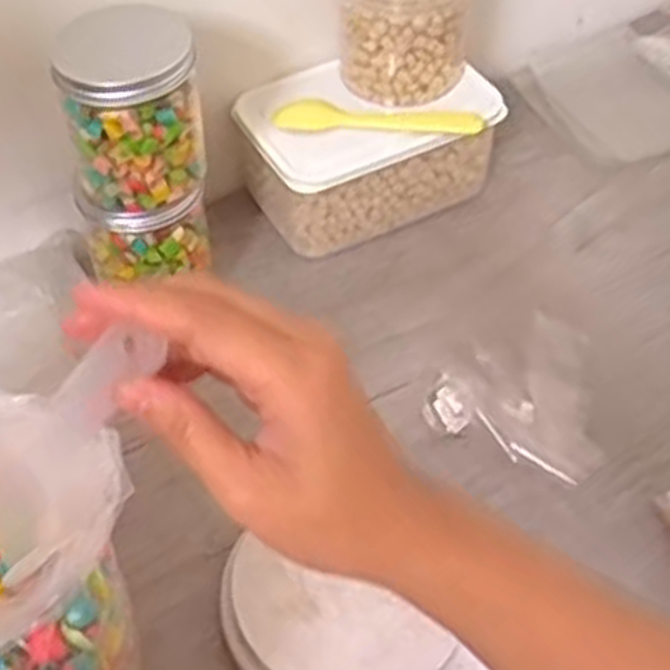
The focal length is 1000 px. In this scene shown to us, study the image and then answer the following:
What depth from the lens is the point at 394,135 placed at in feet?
2.58

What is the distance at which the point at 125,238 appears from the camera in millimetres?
690

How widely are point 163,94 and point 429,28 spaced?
23.7 cm

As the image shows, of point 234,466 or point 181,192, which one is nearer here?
point 234,466

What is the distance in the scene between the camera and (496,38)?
38.11 inches

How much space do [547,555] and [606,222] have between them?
1.867ft

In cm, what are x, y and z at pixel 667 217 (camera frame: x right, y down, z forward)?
(27.5, -9.9, 87.3)

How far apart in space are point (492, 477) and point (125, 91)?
356 mm

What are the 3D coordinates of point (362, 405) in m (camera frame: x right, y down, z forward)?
(0.007, 0.021, 0.304)

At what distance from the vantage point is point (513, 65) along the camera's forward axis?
0.98 meters

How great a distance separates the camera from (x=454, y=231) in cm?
85.5

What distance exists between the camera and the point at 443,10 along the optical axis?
750 mm

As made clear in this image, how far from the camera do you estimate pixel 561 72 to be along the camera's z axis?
0.97 meters

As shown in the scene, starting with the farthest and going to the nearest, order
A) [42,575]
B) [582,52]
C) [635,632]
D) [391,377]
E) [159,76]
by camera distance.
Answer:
1. [582,52]
2. [391,377]
3. [159,76]
4. [42,575]
5. [635,632]

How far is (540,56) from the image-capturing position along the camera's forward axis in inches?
38.52

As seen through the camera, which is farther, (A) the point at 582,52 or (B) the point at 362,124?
(A) the point at 582,52

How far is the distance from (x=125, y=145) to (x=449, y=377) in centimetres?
27.6

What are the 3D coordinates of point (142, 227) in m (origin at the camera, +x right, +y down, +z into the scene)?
(-0.135, -0.076, 0.683)

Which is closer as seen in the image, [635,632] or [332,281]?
[635,632]

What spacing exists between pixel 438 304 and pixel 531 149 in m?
0.20

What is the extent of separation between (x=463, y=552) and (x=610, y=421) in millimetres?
434

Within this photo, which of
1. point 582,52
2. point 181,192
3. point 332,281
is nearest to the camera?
point 181,192

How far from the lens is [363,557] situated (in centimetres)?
31.2
